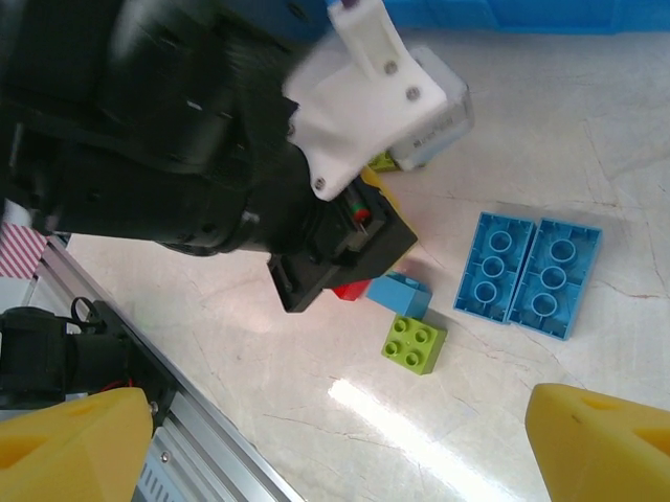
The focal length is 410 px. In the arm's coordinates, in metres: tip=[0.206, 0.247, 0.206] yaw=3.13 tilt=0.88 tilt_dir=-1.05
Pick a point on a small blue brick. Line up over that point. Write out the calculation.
Small blue brick: at (563, 251)
Spot straight below the gripper: (504, 379)
Offset right in the picture: about 0.043 m
Offset up in the picture: about 0.070 m
Picture right, in the arm's axes = (cos(yaw), sin(yaw)) = (cos(3.13), sin(3.13)) = (-1.000, 0.012)
Picture up, in the arm's axes = (-sin(yaw), cos(yaw)) = (-0.012, -1.000)
Move = offset right * picture right + offset up * picture up = 0.043 * (-1.000, 0.012) + 0.070 * (-0.012, -1.000) = (-0.044, -0.069) m
Target = tip + move = (0.206, 0.247) + (-0.044, -0.069) = (0.162, 0.178) m
Distance to move = sqrt((-0.044)^2 + (-0.069)^2) = 0.082 m
Already lined up (within 0.02 m)? 0.082 >= 0.02, so no
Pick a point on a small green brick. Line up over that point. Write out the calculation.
Small green brick: at (412, 345)
Spot straight below the gripper: (504, 379)
Offset right in the picture: about -0.051 m
Offset up in the picture: about 0.021 m
Picture right, in the arm's axes = (cos(yaw), sin(yaw)) = (cos(3.13), sin(3.13)) = (-1.000, 0.012)
Picture up, in the arm's axes = (-sin(yaw), cos(yaw)) = (-0.012, -1.000)
Move = offset right * picture right + offset up * picture up = -0.051 * (-1.000, 0.012) + 0.021 * (-0.012, -1.000) = (0.051, -0.022) m
Target = tip + move = (0.206, 0.247) + (0.051, -0.022) = (0.257, 0.225) m
Distance to move = sqrt(0.051^2 + (-0.022)^2) = 0.056 m
Already lined up (within 0.02 m)? 0.056 >= 0.02, so no
